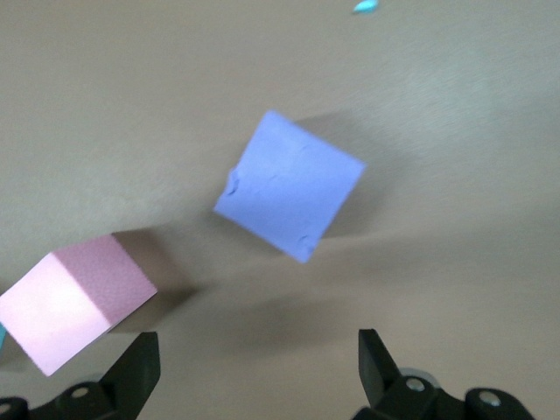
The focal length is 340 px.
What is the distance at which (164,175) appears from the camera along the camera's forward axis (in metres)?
0.251

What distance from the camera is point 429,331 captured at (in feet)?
0.785

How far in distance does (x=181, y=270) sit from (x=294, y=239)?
11.6 cm

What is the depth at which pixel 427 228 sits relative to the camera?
0.230 meters

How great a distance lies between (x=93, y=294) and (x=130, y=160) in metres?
0.100

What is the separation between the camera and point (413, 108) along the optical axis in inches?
8.71

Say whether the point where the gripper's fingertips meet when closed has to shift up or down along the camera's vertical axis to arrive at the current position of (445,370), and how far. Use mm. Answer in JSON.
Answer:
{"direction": "down", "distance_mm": 55}

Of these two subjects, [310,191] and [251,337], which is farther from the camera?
[251,337]

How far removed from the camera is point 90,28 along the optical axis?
0.244m

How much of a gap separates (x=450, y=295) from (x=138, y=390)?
20.2 centimetres

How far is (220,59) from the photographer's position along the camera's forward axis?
23.4 centimetres

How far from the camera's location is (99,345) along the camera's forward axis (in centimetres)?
27.9

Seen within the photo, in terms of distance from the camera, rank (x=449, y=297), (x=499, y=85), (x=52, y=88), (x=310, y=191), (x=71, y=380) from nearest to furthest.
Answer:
(x=310, y=191) < (x=499, y=85) < (x=449, y=297) < (x=52, y=88) < (x=71, y=380)

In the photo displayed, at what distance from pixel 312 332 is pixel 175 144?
172 mm

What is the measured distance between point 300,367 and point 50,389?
0.221 meters

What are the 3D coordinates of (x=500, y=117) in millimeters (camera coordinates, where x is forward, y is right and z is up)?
(215, 140, 60)

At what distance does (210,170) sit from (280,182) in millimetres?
84

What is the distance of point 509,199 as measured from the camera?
220 mm

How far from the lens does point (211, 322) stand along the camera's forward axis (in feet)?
0.857

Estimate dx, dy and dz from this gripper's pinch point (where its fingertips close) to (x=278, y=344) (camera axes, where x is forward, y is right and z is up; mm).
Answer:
(92, 8, -41)

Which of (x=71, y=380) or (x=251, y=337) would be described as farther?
(x=71, y=380)

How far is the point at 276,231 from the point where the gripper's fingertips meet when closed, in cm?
5.4

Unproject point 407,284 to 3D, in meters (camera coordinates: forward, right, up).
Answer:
(0.237, 0.088, -0.052)

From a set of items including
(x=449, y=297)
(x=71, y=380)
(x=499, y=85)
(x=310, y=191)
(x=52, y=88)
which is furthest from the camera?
(x=71, y=380)

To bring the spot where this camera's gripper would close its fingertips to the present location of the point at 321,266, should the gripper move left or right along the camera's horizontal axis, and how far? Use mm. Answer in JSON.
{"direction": "right", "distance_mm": 39}

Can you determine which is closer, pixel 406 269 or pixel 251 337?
pixel 406 269

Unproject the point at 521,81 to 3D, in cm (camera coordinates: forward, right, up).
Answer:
(21.0, 15.0, 8.1)
